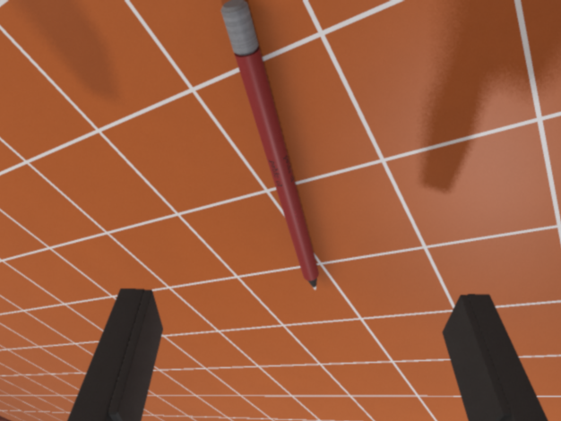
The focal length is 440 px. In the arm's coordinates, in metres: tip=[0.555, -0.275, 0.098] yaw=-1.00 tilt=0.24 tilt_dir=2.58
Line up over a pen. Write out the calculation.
Pen: pixel (269, 129)
Spot straight below the gripper: (330, 200)
Error right in the image ≈ -0.023 m
Error up in the image ≈ 0.036 m
Image right, in the arm's axes = (cos(yaw), sin(yaw)) = (cos(-1.00), sin(-1.00)) = (0.540, -0.841)
Image up, in the arm's axes = (-sin(yaw), cos(yaw)) = (0.841, 0.540)
Move = error right * image right + error up * image up = -0.023 * (0.540, -0.841) + 0.036 * (0.841, 0.540) = (0.018, 0.039) m
Target = tip + move = (0.555, -0.275) + (0.018, 0.039) = (0.573, -0.236) m
Distance to move = sqrt(0.018^2 + 0.039^2) = 0.043 m
Already lined up (within 0.02 m)? 0.043 >= 0.02, so no
